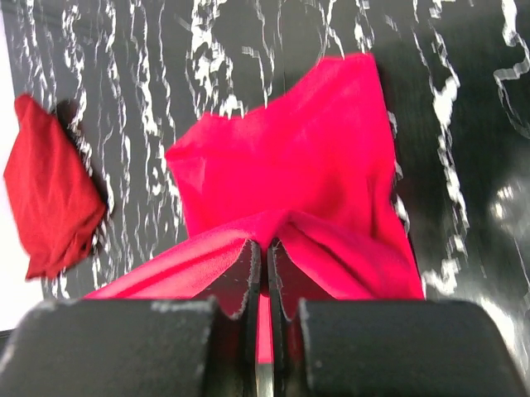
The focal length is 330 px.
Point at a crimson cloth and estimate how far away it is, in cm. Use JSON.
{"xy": [58, 207], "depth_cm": 49.1}
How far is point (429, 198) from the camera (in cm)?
23.2
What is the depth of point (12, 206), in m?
0.608
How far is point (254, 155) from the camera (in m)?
0.305
